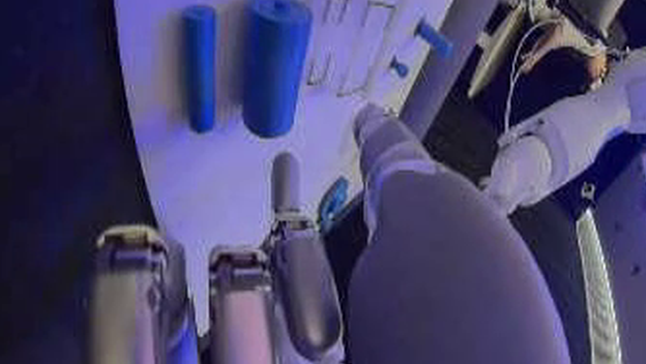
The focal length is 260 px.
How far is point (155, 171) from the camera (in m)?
0.121
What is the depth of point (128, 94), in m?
0.086
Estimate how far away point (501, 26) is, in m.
1.251
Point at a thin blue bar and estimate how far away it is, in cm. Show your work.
Pixel: (198, 68)
Opposite edges: (199, 6), (199, 130)
Size in the image = 130 − 6 = 124 px
Actual size ≈ 4.8 cm
Distance from the camera = focal length × actual size / size in the image = 260 × 4.8 / 124 = 10.1 cm
